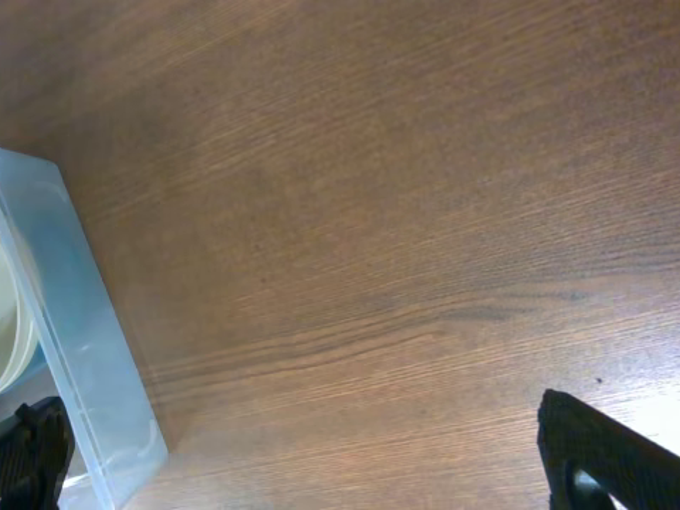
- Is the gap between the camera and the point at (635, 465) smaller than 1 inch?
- no
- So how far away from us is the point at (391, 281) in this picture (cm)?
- It's 35.4 centimetres away.
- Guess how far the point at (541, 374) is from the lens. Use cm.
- Close to 34.1 centimetres.
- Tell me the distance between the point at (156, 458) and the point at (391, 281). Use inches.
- Around 10.0 inches, point to point.
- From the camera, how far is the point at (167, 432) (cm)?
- Approximately 39.8 centimetres.
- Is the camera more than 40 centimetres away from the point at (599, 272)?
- no
